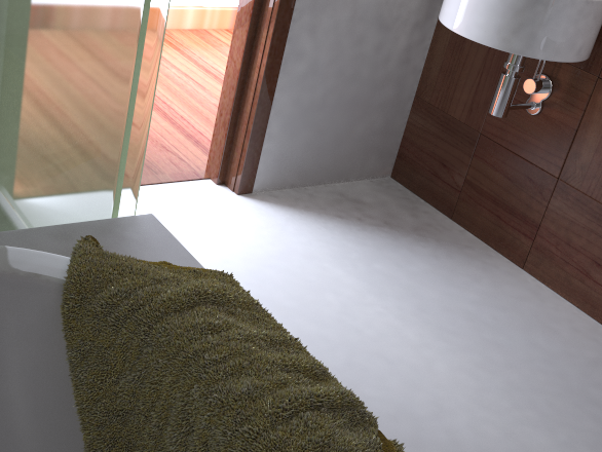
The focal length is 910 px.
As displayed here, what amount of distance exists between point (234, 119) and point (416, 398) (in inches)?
43.2

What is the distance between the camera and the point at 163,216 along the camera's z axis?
2676mm

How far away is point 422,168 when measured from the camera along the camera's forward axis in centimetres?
318

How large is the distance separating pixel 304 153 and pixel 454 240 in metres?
0.56

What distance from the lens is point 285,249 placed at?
8.77 feet

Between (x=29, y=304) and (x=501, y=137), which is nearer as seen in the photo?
(x=29, y=304)

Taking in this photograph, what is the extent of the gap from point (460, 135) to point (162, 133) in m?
1.02

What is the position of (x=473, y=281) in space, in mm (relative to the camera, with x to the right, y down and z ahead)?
(504, 164, 2760)

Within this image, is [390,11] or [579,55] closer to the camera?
[579,55]

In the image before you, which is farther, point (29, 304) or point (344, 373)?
point (344, 373)

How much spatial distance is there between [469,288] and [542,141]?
0.49 meters

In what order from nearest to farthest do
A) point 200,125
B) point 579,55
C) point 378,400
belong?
point 378,400 → point 579,55 → point 200,125

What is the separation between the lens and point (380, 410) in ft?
6.93

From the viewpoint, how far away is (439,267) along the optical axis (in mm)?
2791

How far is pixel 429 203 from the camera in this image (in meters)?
3.18

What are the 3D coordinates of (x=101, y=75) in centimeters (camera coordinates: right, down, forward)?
(-34, -26, 153)

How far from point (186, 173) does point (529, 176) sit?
1.07 meters

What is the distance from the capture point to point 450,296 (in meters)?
2.65

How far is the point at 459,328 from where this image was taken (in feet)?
8.24

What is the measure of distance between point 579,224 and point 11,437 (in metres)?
1.83

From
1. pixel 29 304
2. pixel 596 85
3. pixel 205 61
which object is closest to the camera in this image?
pixel 29 304

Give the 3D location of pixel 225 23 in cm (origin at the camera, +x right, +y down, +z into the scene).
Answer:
(-37, -100, 447)

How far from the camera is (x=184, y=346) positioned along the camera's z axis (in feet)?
4.25
